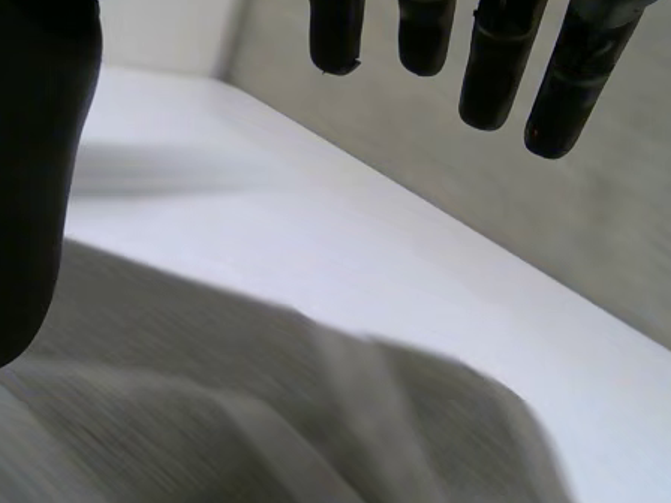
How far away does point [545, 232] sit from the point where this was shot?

Around 67.2 cm

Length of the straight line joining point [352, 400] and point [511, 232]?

Around 42.1 cm

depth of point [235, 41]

Around 92.9 cm

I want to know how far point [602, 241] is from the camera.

Around 63.5 cm

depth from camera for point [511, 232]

Around 69.5 cm

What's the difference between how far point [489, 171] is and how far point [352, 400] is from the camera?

Around 36.7 cm

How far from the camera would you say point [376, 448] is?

Around 30.9 cm

